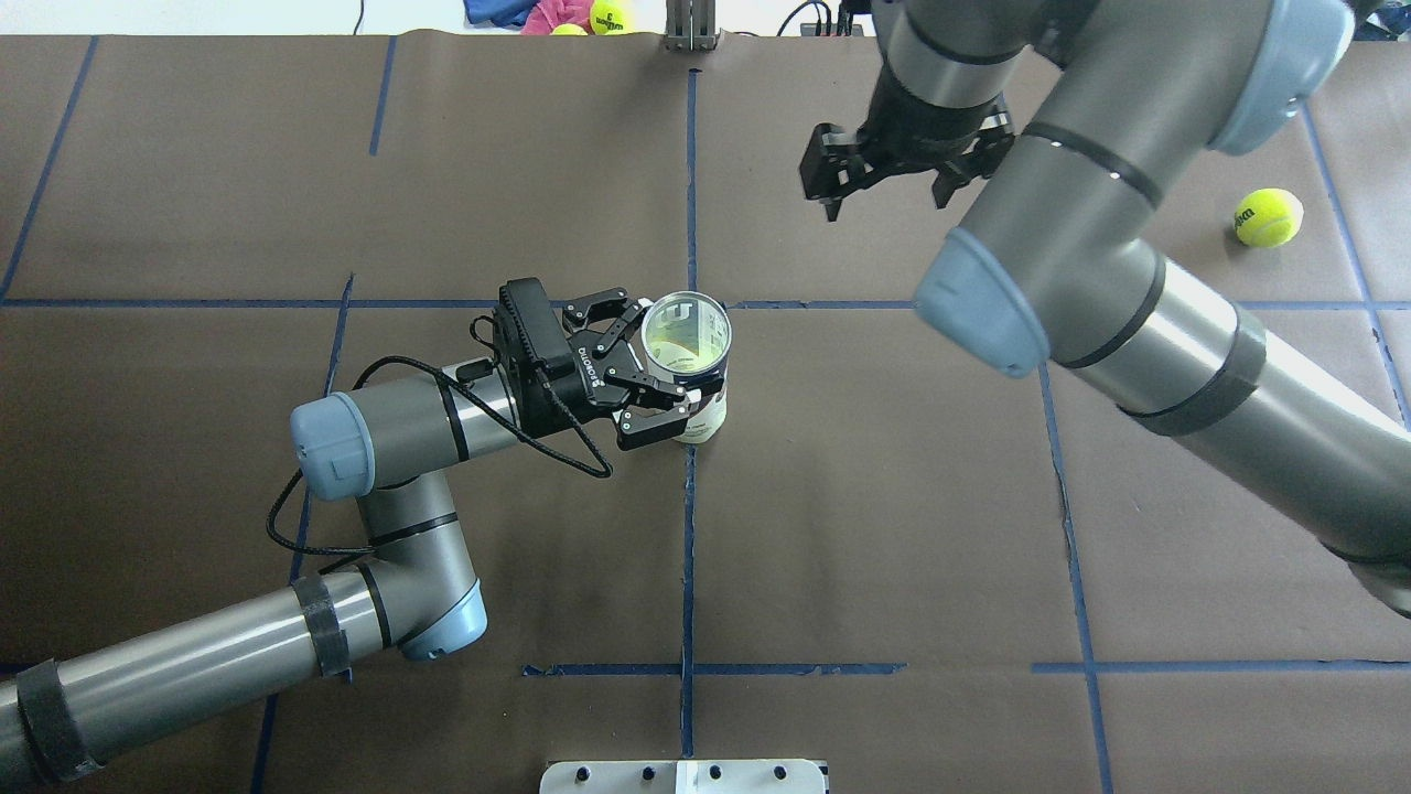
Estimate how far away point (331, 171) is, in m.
0.96
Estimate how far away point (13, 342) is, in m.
0.86
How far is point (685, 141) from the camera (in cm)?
97.9
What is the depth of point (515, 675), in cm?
75.6
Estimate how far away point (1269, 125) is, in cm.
34.3
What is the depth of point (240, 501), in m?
0.81
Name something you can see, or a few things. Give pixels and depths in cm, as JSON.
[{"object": "blue cloth", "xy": [509, 13], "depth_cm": 117.1}, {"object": "spare tennis ball on desk", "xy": [606, 17], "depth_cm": 112.2}, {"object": "aluminium frame post", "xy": [690, 24], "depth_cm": 99.0}, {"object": "pink cloth", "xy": [546, 15], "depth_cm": 115.7}]
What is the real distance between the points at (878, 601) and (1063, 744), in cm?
21.2
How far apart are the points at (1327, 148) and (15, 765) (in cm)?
143.4
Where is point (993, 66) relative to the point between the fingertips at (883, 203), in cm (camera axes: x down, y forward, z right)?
-2.3, -21.0, 1.4
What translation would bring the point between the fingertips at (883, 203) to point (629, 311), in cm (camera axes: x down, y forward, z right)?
8.5, 3.6, -21.4
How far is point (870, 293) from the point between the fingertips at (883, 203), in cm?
27.0
